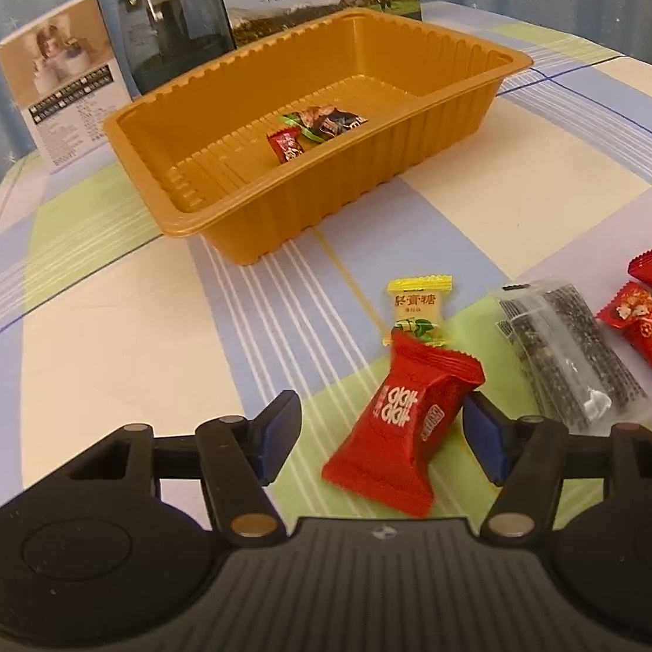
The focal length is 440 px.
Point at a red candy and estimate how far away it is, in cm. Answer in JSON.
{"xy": [383, 460], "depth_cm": 14.1}
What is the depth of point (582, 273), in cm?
21.9
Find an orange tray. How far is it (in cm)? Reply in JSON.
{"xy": [193, 147], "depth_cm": 33.7}
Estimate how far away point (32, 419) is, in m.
0.19
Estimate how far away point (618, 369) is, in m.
0.16
